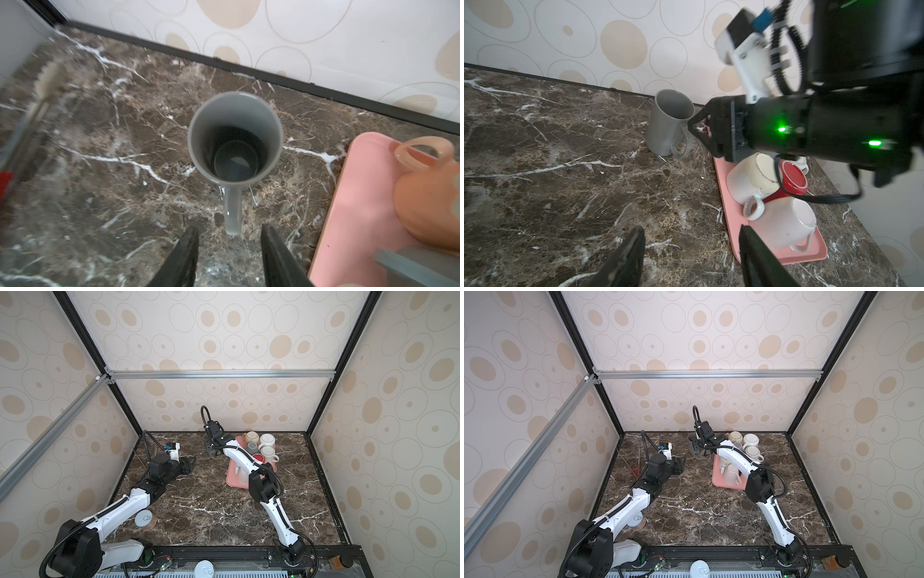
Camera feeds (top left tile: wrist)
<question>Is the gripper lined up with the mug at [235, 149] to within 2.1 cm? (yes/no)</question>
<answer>No</answer>
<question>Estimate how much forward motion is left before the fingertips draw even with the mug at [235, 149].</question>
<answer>Approximately 5.9 in</answer>
